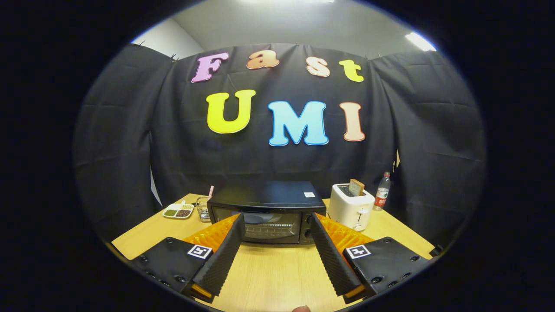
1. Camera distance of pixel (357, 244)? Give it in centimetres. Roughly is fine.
roughly 8 centimetres
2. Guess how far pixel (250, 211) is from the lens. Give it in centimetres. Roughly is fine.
roughly 34 centimetres
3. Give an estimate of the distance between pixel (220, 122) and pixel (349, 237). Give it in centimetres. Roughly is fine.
roughly 92 centimetres
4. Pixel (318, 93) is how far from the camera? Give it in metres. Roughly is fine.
roughly 0.82 metres
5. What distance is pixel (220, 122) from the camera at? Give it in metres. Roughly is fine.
roughly 0.81 metres
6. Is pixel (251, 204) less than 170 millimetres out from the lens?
no
